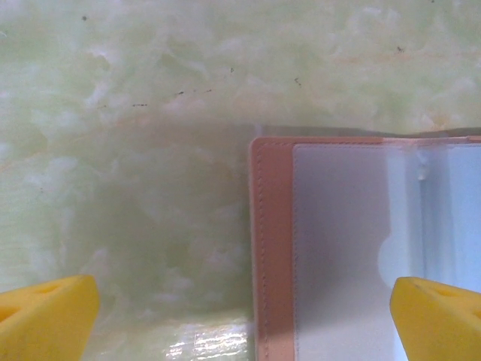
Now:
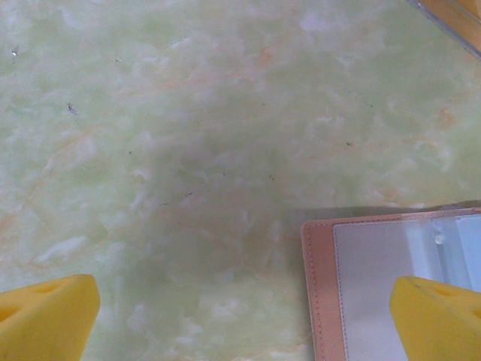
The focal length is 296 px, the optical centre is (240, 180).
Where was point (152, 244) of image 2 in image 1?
[121, 164]
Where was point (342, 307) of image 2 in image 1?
[373, 256]
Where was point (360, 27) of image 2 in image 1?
out of view
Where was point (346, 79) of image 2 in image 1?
out of view
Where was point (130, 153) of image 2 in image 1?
[84, 18]
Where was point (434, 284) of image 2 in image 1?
on the gripper
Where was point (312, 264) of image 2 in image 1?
[342, 202]
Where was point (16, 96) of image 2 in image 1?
out of view
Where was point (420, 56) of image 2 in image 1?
out of view
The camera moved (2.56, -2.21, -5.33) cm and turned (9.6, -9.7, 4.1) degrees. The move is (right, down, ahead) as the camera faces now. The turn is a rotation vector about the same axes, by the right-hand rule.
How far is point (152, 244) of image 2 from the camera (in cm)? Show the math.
In image 1: (121, 164)
Lens distortion: small
With the camera's turn undone = (121, 164) rotated by (-9.6, 9.7, -4.1) degrees = (176, 220)
Shift in x = 176 − 152 = 24 px
Pixels from centre = 176 − 240 = -64 px
Depth = (focal length × move right − pixels from centre × move ahead) ÷ shift = (296 × 2.56 − (-64) × (-5.33)) ÷ 24 = (757.76 − 341.12) ÷ 24 = 416.64 ÷ 24 = 17.4 cm
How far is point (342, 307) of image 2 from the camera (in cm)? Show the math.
In image 1: (373, 256)
Lens distortion: small
With the camera's turn undone = (373, 256) rotated by (-9.6, 9.7, -4.1) degrees = (458, 310)
Shift in x = 458 − 342 = 116 px
Pixels from centre = 458 − 240 = 218 px
Depth = (focal length × move right − pixels from centre × move ahead) ÷ shift = (296 × 2.56 − 218 × (-5.33)) ÷ 116 = (757.76 − (-1161.94)) ÷ 116 = 1919.7 ÷ 116 = 16.5 cm
